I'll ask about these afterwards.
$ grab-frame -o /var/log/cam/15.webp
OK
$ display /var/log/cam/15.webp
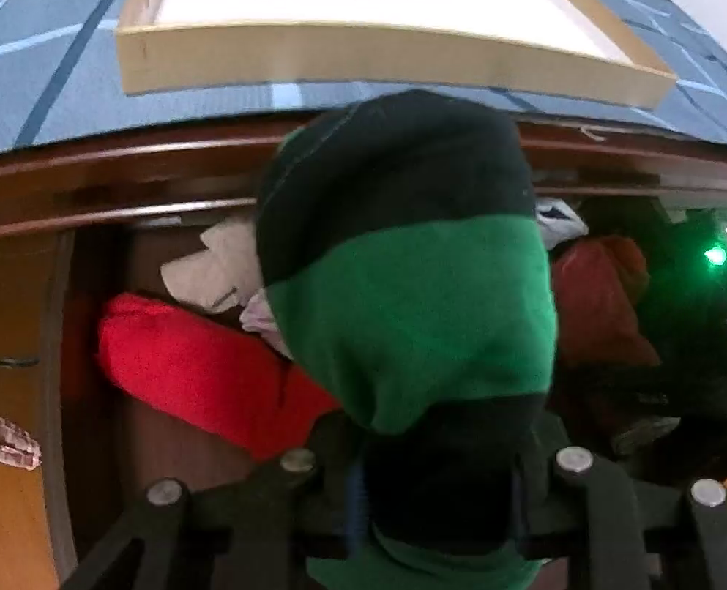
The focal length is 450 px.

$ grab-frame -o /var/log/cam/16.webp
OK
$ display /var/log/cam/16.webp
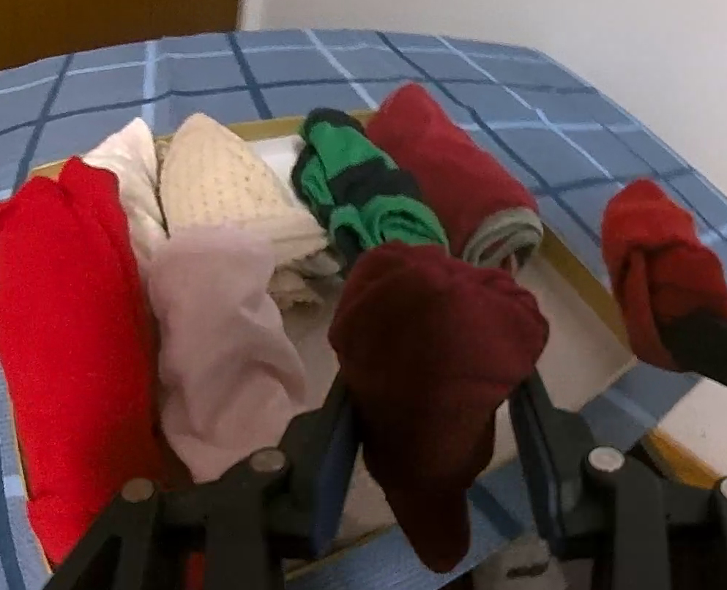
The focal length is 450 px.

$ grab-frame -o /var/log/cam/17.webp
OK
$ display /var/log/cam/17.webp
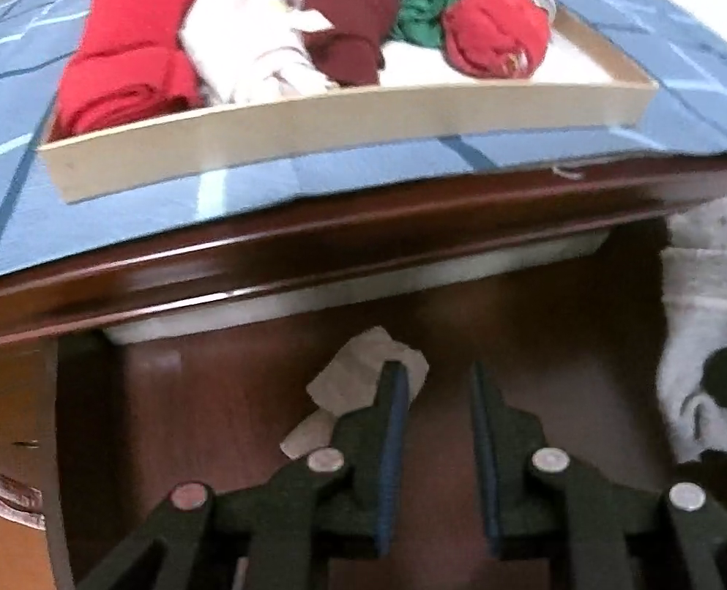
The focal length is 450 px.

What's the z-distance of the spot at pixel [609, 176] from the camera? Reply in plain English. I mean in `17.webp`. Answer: From the look of it, the spot at pixel [609, 176] is 18.1 centimeters from the camera.
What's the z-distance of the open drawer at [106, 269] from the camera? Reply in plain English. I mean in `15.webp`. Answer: The camera sees the open drawer at [106, 269] at a depth of 25.5 centimeters.
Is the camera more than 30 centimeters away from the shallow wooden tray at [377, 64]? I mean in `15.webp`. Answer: no
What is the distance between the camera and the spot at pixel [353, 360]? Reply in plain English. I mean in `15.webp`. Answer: The camera is separated from the spot at pixel [353, 360] by 8.4 centimeters.
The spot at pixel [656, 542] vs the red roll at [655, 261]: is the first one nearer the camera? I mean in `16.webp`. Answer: yes
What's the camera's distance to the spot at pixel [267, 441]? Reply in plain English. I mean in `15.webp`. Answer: Looking through the camera, the spot at pixel [267, 441] is about 22.6 centimeters away.
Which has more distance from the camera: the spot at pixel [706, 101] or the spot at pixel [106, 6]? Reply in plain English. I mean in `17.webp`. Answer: Comparing the spot at pixel [706, 101] and the spot at pixel [106, 6], the more distant object is the spot at pixel [706, 101].
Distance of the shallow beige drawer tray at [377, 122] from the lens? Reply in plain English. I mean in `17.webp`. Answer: The z-distance from the camera to the shallow beige drawer tray at [377, 122] is 17.3 centimeters.
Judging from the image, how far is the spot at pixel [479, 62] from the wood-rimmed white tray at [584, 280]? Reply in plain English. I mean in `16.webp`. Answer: The actual distance between the spot at pixel [479, 62] and the wood-rimmed white tray at [584, 280] is close to 47.5 centimeters.
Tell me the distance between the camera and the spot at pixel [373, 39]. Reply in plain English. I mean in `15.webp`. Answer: In camera coordinates, the spot at pixel [373, 39] has a depth of 16.2 centimeters.
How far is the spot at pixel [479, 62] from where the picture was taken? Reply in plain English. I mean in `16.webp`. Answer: The spot at pixel [479, 62] sits 59.8 centimeters from the camera.
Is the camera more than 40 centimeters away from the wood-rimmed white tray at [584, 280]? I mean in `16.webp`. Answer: no
